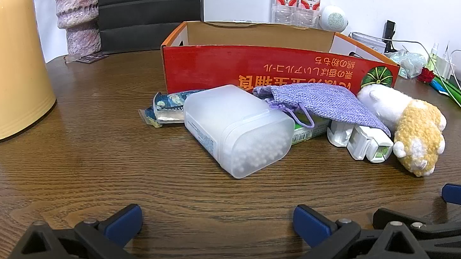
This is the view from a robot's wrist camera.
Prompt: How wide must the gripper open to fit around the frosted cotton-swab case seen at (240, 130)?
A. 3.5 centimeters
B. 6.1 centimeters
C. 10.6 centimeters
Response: B. 6.1 centimeters

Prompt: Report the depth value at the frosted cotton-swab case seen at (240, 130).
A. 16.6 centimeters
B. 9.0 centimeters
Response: A. 16.6 centimeters

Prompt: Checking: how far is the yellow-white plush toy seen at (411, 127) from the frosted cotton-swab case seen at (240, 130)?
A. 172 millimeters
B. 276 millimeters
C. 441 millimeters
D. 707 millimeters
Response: A. 172 millimeters

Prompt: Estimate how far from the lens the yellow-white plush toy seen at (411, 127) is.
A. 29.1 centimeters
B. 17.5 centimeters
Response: B. 17.5 centimeters

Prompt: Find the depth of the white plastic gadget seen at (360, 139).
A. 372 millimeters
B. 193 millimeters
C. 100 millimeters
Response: B. 193 millimeters

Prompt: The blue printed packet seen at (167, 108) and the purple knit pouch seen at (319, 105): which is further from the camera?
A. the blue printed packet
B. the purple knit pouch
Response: A. the blue printed packet

